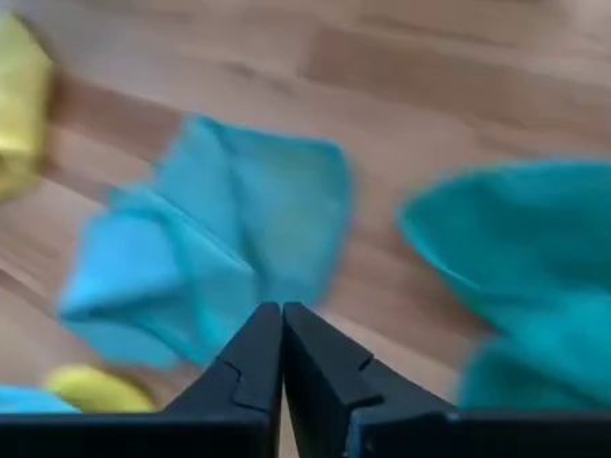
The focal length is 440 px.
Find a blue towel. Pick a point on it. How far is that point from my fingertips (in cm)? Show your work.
Where the fingertips would meet: pixel (286, 321), depth ≈ 10.9 cm
Blue towel: pixel (217, 237), depth ≈ 27.3 cm
Forward = object depth − fingertip depth = 27.3 − 10.9 = 16.4 cm
Right of the fingertips ≈ -2.6 cm
Down from the fingertips ≈ -2.4 cm
Total distance = √(forward² + right² + down²) = √(16.4² + (-2.6)² + (-2.4)²) = 16.8 cm
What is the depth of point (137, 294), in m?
0.274
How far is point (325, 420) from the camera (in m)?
0.070
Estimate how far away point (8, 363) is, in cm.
36.4
